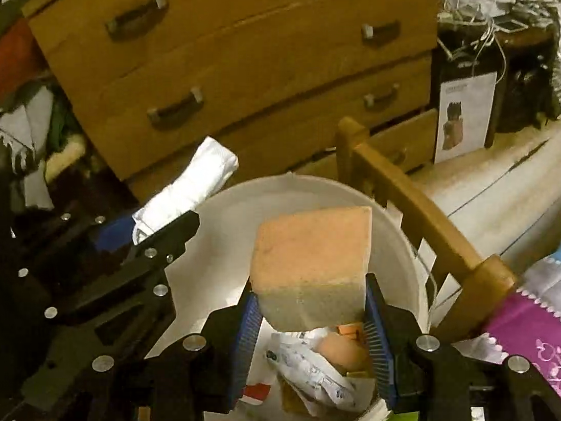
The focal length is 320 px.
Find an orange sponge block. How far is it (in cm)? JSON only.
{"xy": [310, 259], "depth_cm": 11.2}
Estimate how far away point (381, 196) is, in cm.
32.6
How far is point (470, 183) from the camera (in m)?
0.92
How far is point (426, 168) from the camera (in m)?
0.98
